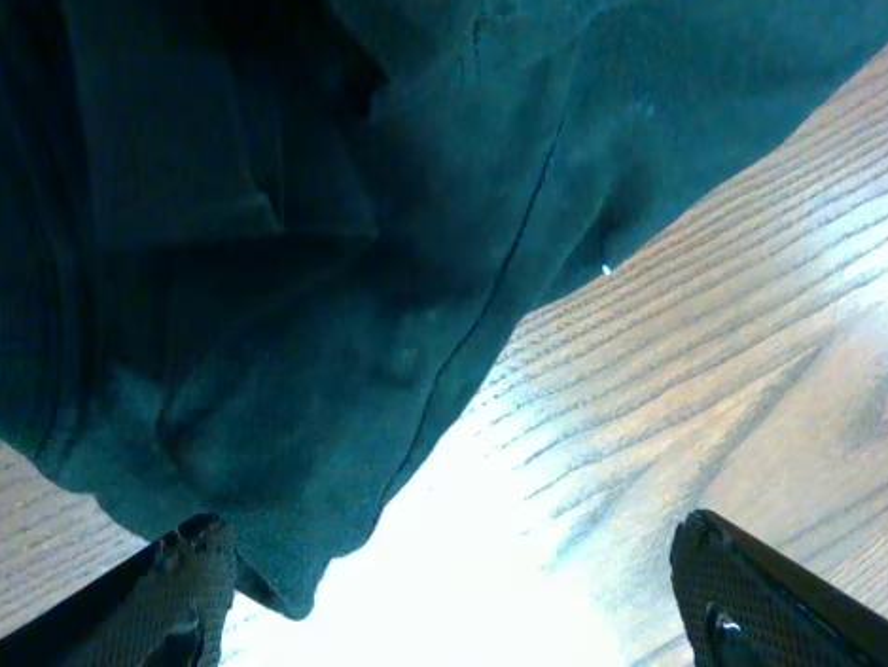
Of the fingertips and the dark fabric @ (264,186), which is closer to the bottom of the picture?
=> The fingertips
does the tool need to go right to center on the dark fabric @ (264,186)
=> No
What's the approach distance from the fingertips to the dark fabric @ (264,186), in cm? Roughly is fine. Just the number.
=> 5
